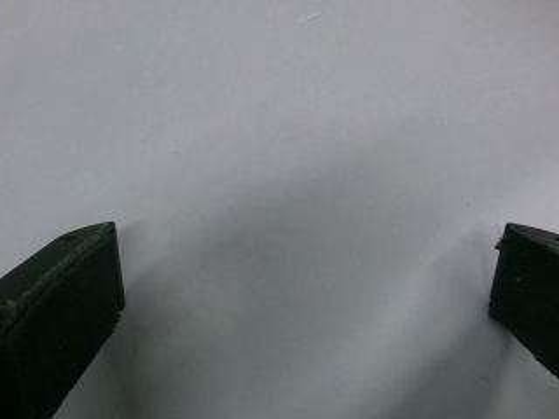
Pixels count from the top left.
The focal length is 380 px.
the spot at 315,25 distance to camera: 6 in
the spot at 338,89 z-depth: 6 in
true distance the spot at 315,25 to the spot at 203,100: 2 in
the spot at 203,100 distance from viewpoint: 5 in
